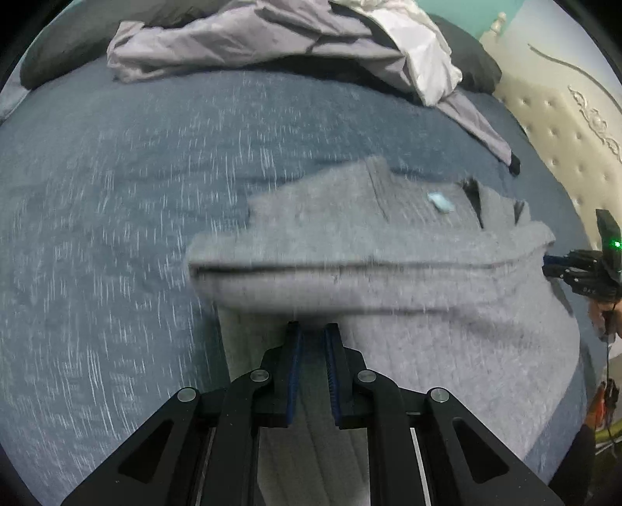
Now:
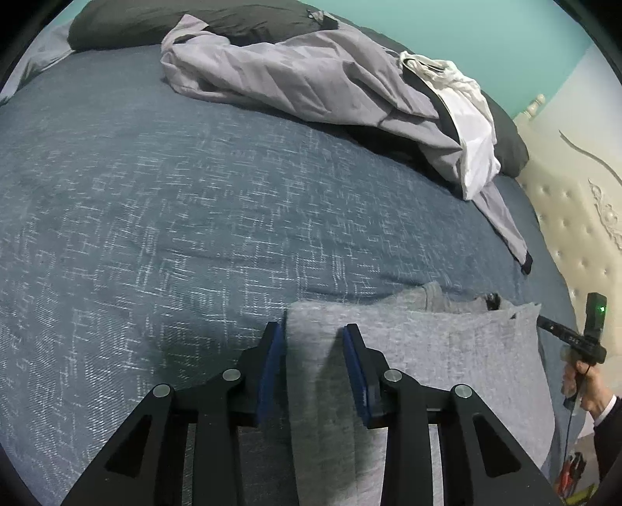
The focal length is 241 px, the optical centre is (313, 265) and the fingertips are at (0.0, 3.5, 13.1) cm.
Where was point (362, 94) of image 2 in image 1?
[283, 30]
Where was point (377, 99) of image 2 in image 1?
[300, 31]
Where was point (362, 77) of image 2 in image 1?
[279, 17]
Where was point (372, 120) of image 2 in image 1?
[298, 48]
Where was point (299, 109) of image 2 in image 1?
[228, 59]
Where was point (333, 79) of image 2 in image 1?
[250, 25]
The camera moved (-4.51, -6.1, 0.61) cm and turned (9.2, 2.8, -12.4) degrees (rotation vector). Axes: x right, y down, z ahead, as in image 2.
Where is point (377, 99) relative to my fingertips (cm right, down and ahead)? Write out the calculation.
Match in image 1: (300, 31)
Lens distortion: large, but it mostly cancels out here
Without the rotation = (300, 31) rotated by (-9.2, -2.8, 12.4) degrees = (331, 98)
Shift in x = 331 - 377 = -46 px
Pixels from centre = 331 - 313 = 18 px
Depth = (focal length * move right - pixels from centre * move ahead) / shift = (241 * (-4.51) - 18 * 0.61) / (-46) = (-1086.91 - 10.98) / (-46) = -1097.89 / (-46) = 23.9 cm
Right of the camera ≈ 8.0 cm
Down from the camera ≈ -20.6 cm
From the fingertips = (right, down, depth) - fingertips = (8.0, -20.6, 23.9) - (0.0, 3.5, 13.1) = (8.0, -24.1, 10.8) cm
Between the fingers? no
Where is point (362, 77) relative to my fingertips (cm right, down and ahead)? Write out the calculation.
Match in image 1: (279, 17)
Lens distortion: too large to triangulate
Depth ≈ 20.3 cm
Right of the camera ≈ 5.5 cm
Down from the camera ≈ -20.9 cm
From the fingertips = (right, down, depth) - fingertips = (5.5, -20.9, 20.3) - (0.0, 3.5, 13.1) = (5.5, -24.4, 7.2) cm
Between the fingers? no
